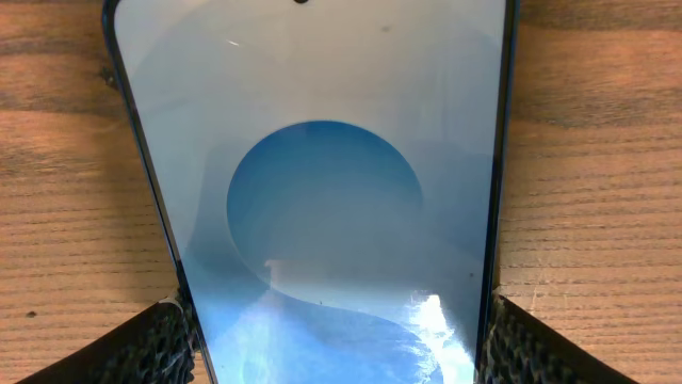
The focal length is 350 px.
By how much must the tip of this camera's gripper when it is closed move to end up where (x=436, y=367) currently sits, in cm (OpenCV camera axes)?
(2.7, 1.5, 0.0)

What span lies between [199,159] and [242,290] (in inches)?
1.37

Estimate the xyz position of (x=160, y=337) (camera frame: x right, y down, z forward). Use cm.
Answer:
(-4.2, 3.4, 8.0)

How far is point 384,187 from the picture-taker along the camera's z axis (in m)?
0.077

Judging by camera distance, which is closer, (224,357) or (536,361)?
(536,361)

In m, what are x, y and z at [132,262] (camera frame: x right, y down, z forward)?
(-0.057, 0.019, 0.092)

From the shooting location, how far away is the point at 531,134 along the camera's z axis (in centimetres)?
7.8

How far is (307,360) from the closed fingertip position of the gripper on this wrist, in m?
0.016

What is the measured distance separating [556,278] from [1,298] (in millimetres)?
154

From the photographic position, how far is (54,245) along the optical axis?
0.091 metres

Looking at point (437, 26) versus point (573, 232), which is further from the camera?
point (573, 232)

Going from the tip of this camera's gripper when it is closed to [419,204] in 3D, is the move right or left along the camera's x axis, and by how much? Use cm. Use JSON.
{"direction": "right", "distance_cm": 1.8}

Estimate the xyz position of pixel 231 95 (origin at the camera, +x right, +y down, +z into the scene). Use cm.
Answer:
(-2.3, -2.0, 7.0)

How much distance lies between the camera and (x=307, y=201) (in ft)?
0.258

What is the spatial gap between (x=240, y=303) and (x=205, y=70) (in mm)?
57

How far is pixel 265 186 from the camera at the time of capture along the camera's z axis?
78mm

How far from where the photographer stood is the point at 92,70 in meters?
0.074

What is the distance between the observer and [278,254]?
8.4 cm

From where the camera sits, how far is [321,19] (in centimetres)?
6.5

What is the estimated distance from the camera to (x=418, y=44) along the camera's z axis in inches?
2.60

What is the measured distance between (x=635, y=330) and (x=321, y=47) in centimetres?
11.4

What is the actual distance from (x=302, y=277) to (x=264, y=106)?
42 mm

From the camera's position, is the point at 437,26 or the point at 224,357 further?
the point at 224,357

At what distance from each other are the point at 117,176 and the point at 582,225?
115 millimetres
